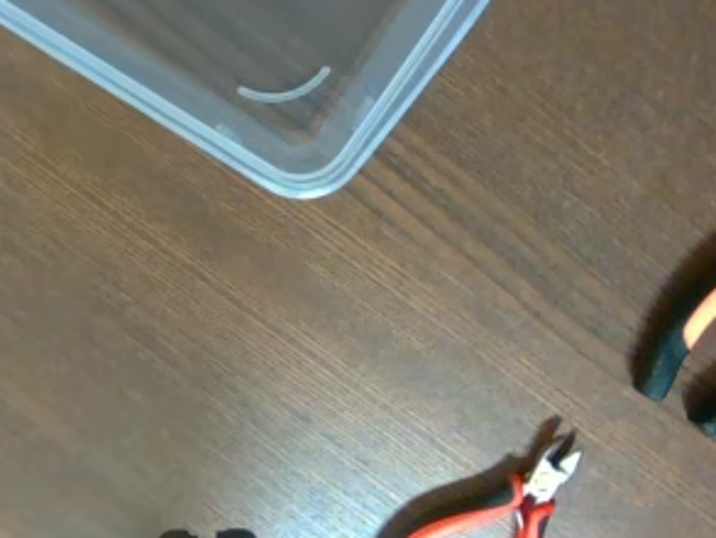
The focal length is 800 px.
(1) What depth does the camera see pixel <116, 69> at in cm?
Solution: 32.7 cm
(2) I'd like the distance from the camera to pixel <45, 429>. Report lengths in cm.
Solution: 35.4 cm
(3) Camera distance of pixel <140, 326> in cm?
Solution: 34.9 cm
